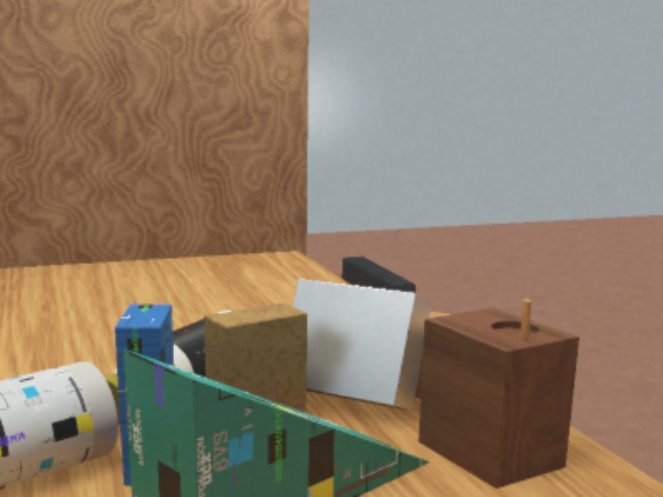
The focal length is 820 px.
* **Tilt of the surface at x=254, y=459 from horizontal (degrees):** 90
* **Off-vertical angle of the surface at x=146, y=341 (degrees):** 0
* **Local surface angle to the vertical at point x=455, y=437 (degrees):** 0
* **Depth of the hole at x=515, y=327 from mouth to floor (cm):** 0.4
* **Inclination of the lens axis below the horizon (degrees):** 11
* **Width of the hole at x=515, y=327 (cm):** 2.6
